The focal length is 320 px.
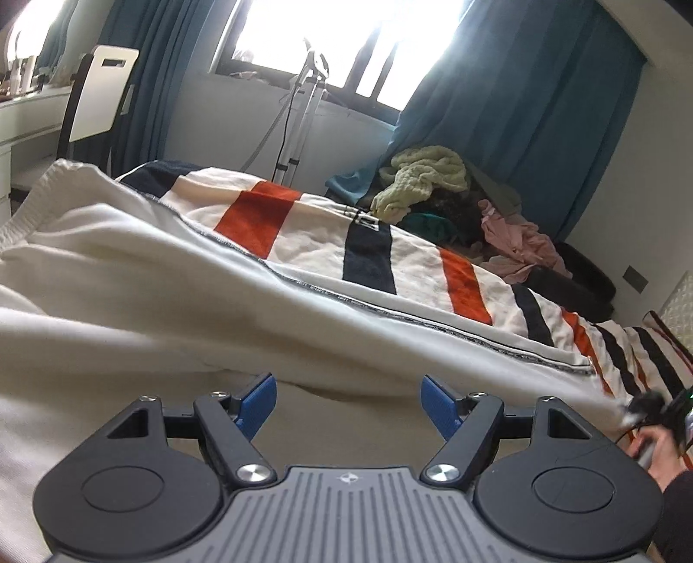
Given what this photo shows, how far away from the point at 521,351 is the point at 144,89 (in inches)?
76.40

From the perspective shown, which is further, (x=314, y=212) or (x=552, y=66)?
(x=552, y=66)

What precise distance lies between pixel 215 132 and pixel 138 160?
18.44 inches

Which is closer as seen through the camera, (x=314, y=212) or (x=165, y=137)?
(x=314, y=212)

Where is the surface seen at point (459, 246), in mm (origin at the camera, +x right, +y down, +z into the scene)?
(490, -243, 1359)

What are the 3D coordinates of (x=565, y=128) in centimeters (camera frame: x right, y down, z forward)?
(131.6, -105.1, 143.7)

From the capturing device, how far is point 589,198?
166.8 cm

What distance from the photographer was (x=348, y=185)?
1.506 meters

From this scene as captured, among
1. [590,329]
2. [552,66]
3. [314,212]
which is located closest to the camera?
[314,212]

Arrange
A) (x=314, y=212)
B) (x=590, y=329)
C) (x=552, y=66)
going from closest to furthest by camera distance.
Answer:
1. (x=314, y=212)
2. (x=590, y=329)
3. (x=552, y=66)

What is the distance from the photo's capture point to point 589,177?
1593 mm

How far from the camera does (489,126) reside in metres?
1.470

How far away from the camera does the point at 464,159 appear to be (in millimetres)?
1521

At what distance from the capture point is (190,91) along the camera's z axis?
134.3 cm

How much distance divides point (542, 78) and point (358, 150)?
1.196 metres

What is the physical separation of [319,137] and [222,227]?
1.310 m

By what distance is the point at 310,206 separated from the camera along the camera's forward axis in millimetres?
610

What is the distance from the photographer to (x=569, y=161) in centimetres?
155.4

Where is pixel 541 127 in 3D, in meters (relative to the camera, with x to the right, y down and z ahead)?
(1.133, -1.027, 1.457)

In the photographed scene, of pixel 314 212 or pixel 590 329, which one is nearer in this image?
pixel 314 212

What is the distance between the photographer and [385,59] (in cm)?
143.3

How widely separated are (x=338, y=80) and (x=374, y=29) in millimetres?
388

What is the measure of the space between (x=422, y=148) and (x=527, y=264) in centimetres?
76.0
